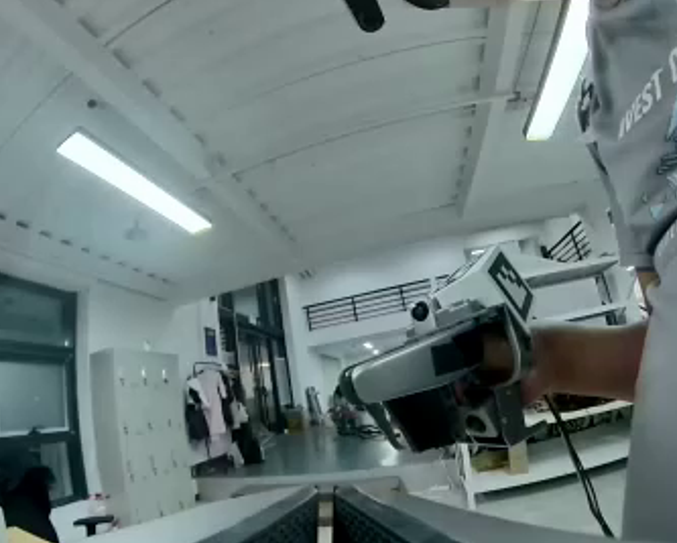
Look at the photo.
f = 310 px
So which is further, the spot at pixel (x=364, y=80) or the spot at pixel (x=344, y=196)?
the spot at pixel (x=344, y=196)
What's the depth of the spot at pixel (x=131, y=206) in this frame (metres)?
2.35 meters
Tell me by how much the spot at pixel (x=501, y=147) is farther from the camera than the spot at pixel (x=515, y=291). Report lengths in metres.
2.14 meters
